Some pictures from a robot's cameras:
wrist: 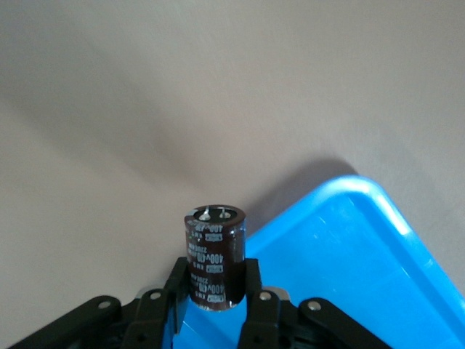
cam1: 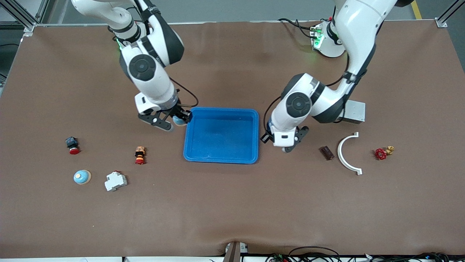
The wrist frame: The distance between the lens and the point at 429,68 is 8.7 inches.
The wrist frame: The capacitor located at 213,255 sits 5.1 inches from the camera.
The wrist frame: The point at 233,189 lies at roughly 10.1 inches from the camera.
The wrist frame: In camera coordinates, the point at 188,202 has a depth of 10.3 inches.
